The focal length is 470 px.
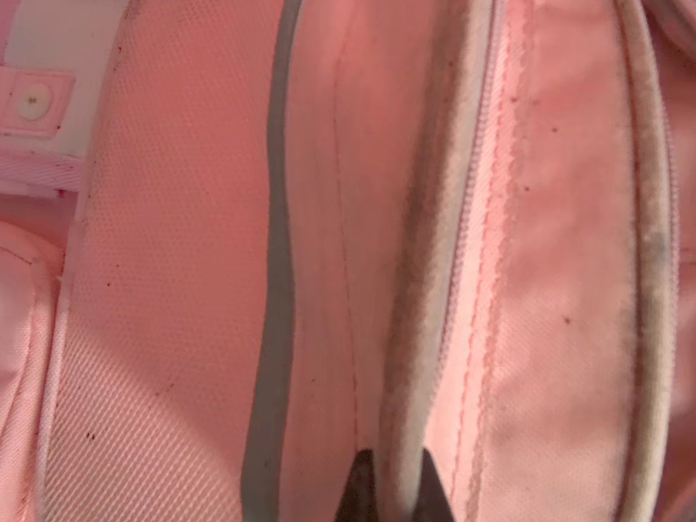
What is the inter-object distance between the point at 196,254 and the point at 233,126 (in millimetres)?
37

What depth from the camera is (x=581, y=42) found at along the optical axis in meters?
0.097

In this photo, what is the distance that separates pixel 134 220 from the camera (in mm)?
157

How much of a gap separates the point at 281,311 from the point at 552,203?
70mm

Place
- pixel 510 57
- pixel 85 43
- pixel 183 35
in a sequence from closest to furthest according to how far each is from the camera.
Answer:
pixel 510 57, pixel 183 35, pixel 85 43

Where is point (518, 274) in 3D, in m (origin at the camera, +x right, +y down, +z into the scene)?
(0.036, 0.002, 0.097)

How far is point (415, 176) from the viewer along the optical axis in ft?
0.284

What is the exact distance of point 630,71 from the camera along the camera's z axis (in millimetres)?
95

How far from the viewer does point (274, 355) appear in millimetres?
124

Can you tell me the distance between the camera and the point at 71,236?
17.3cm

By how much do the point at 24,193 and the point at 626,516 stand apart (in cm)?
23.2

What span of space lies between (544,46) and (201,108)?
0.099 metres

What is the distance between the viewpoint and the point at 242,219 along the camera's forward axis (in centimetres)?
13.3

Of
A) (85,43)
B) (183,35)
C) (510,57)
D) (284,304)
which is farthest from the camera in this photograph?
(85,43)

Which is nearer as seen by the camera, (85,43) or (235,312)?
(235,312)

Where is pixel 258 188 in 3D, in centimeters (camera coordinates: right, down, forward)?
(-2.4, -1.9, 13.0)

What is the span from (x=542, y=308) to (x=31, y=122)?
20.8cm

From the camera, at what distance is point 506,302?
0.320 ft

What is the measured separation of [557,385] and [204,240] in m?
0.101

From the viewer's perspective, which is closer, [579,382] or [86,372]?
[579,382]

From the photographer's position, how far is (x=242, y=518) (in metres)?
0.125

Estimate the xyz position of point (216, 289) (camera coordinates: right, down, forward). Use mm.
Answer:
(-37, 7, 138)

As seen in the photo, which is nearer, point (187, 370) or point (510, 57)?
point (510, 57)
